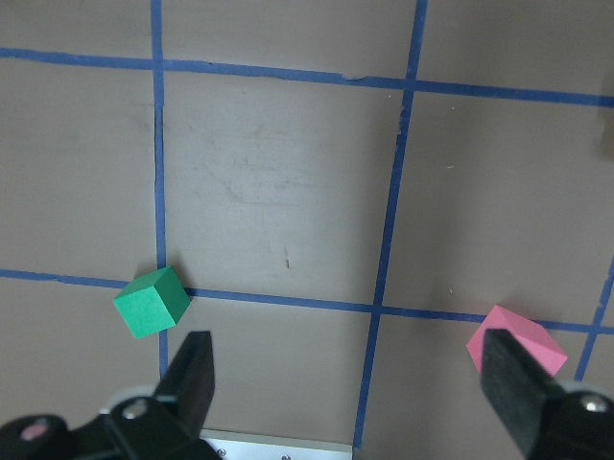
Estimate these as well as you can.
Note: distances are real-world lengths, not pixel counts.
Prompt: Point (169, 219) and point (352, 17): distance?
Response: About 27 centimeters

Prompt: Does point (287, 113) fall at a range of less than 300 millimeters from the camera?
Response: No

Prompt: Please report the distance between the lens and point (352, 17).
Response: About 41 centimeters

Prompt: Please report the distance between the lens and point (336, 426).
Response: About 56 centimeters

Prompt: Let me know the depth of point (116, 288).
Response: About 51 centimeters

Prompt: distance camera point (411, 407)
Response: About 54 centimeters

